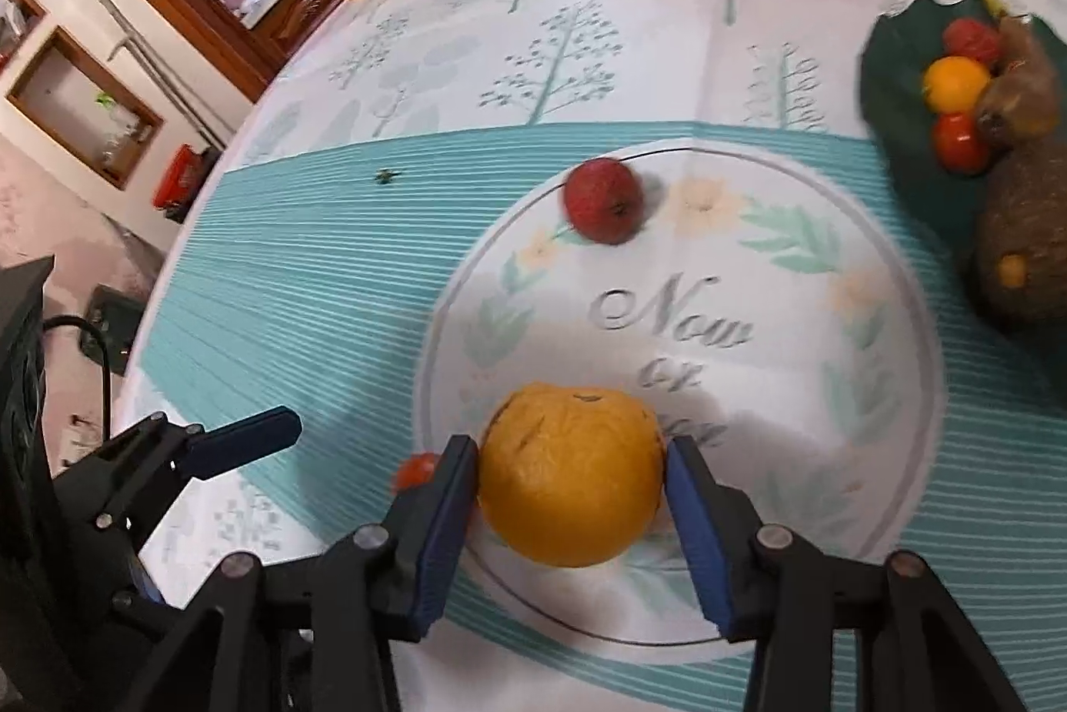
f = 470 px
Query: If they were exactly equal in size, which would fill more of the frame: the red lychee-like fruit at pixel (x=605, y=201) or the orange at pixel (x=573, y=474)?
Result: The orange
Query: Under the convention that brightness falls off with distance from the lens in a depth image, which object shows up more dimly, the orange at pixel (x=573, y=474) or the red lychee-like fruit at pixel (x=605, y=201)?
Result: The red lychee-like fruit
